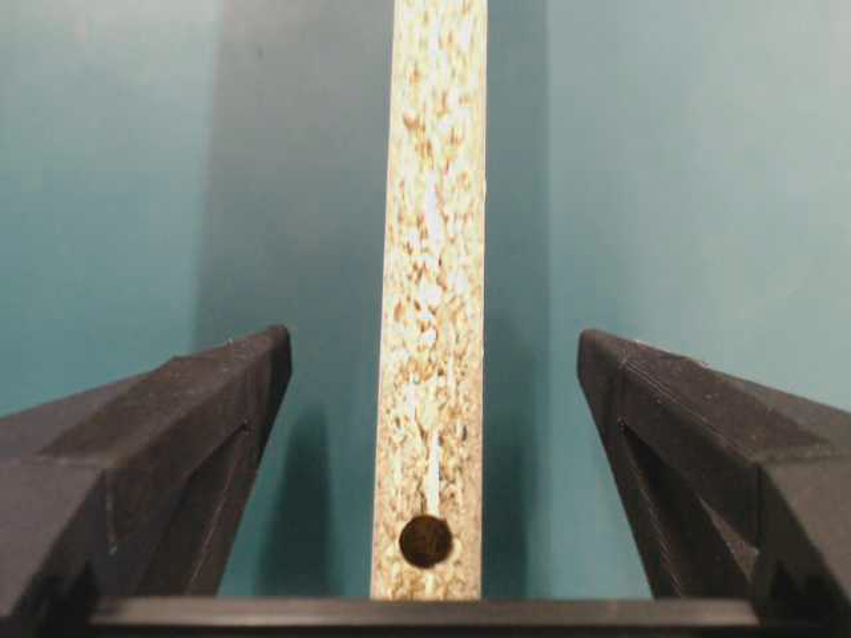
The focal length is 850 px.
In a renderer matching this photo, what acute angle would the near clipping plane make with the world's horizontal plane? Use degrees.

11°

